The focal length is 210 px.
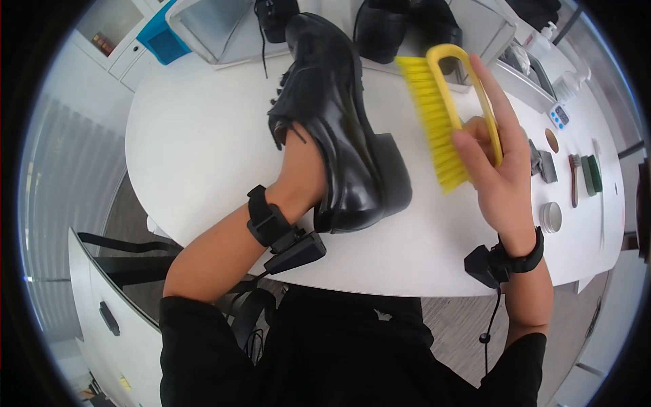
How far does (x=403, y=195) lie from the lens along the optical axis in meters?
0.202

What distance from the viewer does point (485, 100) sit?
123mm

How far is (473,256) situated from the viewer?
0.618 ft

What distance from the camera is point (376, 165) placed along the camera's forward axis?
0.191m

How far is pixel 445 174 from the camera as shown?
175 mm

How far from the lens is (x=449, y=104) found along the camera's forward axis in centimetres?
14.7

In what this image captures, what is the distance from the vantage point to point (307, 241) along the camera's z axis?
0.216 meters

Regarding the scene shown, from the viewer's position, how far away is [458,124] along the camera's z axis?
15.2 cm
